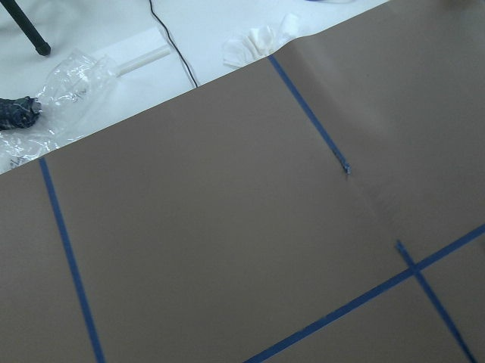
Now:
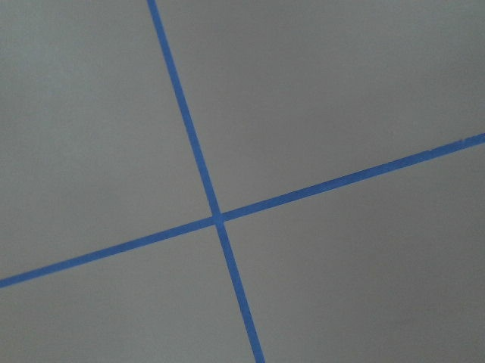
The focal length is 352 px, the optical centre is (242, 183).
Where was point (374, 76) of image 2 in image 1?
[250, 270]
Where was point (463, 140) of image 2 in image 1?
[327, 314]
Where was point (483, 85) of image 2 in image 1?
[332, 266]
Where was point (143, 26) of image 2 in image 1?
[53, 249]
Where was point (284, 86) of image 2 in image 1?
[179, 288]
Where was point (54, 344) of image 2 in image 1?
out of view
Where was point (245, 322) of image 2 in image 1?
out of view
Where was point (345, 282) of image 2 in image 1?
out of view
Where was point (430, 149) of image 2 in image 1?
[304, 326]
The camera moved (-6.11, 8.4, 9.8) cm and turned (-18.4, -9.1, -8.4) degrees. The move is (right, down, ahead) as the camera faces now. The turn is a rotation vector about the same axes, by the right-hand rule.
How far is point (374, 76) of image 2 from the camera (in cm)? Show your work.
Match in image 1: (250, 270)
Lens distortion: small
With the camera's turn undone = (250, 270) rotated by (18.4, 9.1, 8.4) degrees = (301, 160)
Shift in y = 160 - 76 = 84 px
Pixels from centre = 160 - 183 = -23 px
Depth = (focal length * move down - pixels from centre * move ahead) / shift = (352 * 8.4 - (-23) * 9.8) / 84 = (2956.8 - (-225.4)) / 84 = 3182.2 / 84 = 37.9 cm
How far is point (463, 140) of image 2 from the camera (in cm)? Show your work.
Match in image 1: (327, 314)
Lens distortion: small
With the camera's turn undone = (327, 314) rotated by (18.4, 9.1, 8.4) degrees = (369, 213)
Shift in x = 369 - 463 = -94 px
Pixels from centre = 369 - 242 = 127 px
Depth = (focal length * move right - pixels from centre * move ahead) / shift = (352 * (-6.11) - 127 * 9.8) / (-94) = (-2150.72 - 1244.6) / (-94) = -3395.32 / (-94) = 36.1 cm
